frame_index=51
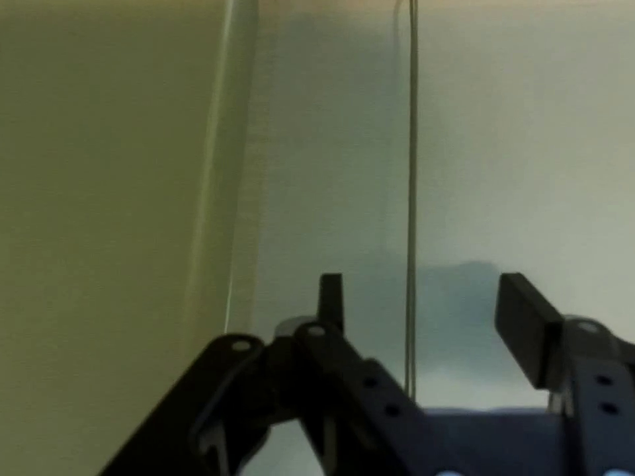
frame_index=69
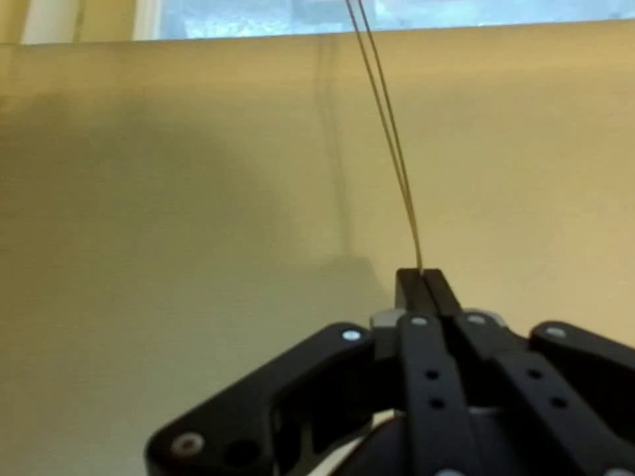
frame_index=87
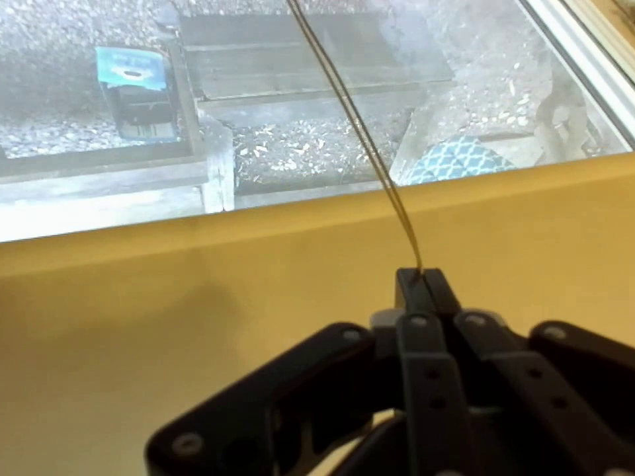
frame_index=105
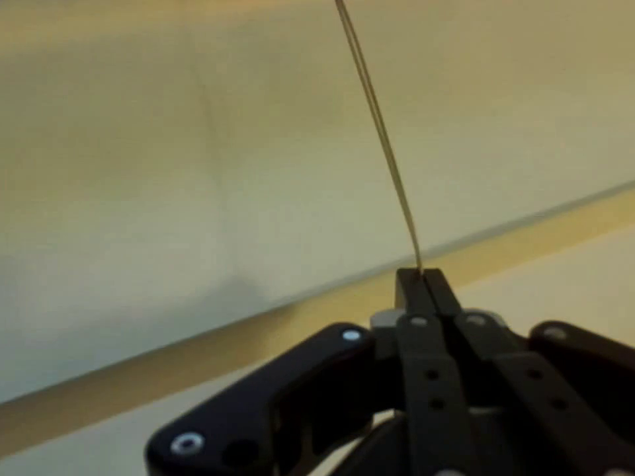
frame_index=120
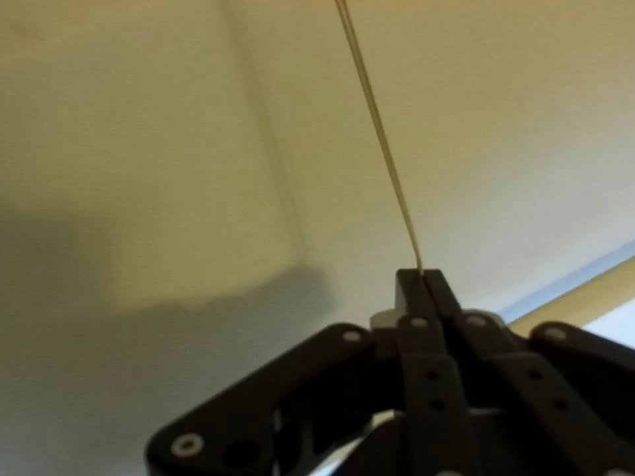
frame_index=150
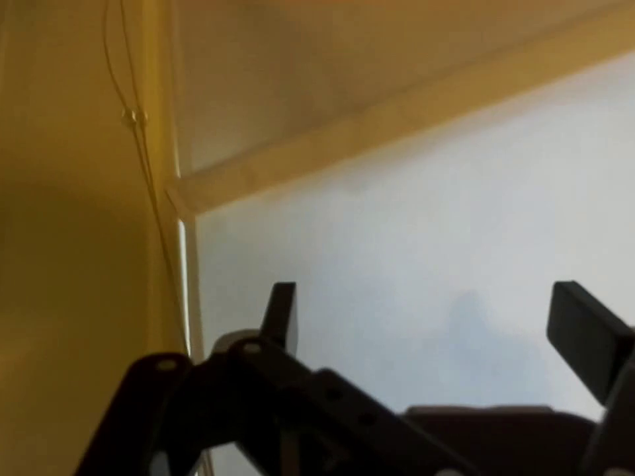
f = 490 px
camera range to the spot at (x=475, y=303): 8.6 inches
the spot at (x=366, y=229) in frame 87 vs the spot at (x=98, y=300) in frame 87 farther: The spot at (x=366, y=229) in frame 87
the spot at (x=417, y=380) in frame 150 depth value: 8.5 inches
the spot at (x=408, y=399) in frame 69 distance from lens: 3.5 inches
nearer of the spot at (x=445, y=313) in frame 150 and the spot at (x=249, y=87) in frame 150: The spot at (x=445, y=313) in frame 150
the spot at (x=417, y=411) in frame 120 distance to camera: 3.4 inches
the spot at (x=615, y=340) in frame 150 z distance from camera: 4.8 inches
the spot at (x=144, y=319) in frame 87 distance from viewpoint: 10.7 inches
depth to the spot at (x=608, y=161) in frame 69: 8.8 inches
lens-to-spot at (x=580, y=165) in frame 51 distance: 7.3 inches
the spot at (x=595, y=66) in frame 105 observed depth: 14.3 inches
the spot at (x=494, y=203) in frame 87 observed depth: 13.5 inches
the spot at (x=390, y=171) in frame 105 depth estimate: 11.9 inches
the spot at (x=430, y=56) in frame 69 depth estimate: 9.5 inches
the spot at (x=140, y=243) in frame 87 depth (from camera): 11.4 inches
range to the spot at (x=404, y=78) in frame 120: 8.2 inches
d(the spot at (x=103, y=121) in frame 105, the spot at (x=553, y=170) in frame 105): 11.3 inches
